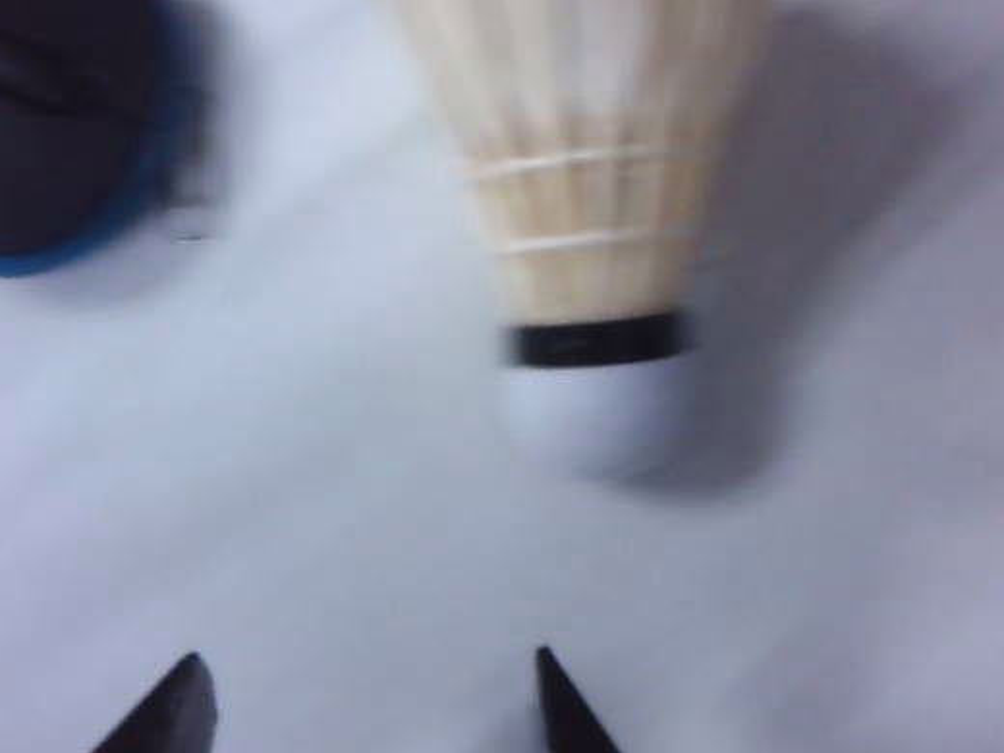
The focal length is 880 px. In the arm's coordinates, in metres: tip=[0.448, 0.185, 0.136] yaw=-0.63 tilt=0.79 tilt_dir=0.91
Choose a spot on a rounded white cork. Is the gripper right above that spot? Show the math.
Rounded white cork: pixel (609, 419)
Spot straight below the gripper: (397, 619)
Offset right in the picture ≈ 0.030 m
Offset up in the picture ≈ 0.029 m
Picture right, in the arm's axes = (cos(yaw), sin(yaw)) = (cos(-0.63), sin(-0.63)) = (0.808, -0.589)
Picture up, in the arm's axes = (-sin(yaw), cos(yaw)) = (0.589, 0.808)
Move = offset right × picture right + offset up × picture up = 0.030 × (0.808, -0.589) + 0.029 × (0.589, 0.808) = (0.041, 0.006) m
New position = tip + move = (0.448, 0.185) + (0.041, 0.006) = (0.489, 0.191) m
Distance to move = √(0.041² + 0.006²) = 0.041 m
Lined up (within 0.02 m)? 0.041 ≥ 0.02, so no
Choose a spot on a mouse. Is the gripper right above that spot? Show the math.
Mouse: pixel (12, 62)
Spot straight below the gripper: (397, 619)
Offset right in the picture ≈ -0.058 m
Offset up in the picture ≈ 0.079 m
Picture right, in the arm's axes = (cos(yaw), sin(yaw)) = (cos(-0.63), sin(-0.63)) = (0.808, -0.589)
Picture up, in the arm's axes = (-sin(yaw), cos(yaw)) = (0.589, 0.808)
Move = offset right × picture right + offset up × picture up = -0.058 × (0.808, -0.589) + 0.079 × (0.589, 0.808) = (0.000, 0.098) m
New position = tip + move = (0.448, 0.185) + (0.000, 0.098) = (0.448, 0.283) m
Distance to move = √(0.000² + 0.098²) = 0.098 m
Lined up (within 0.02 m)? 0.098 ≥ 0.02, so no
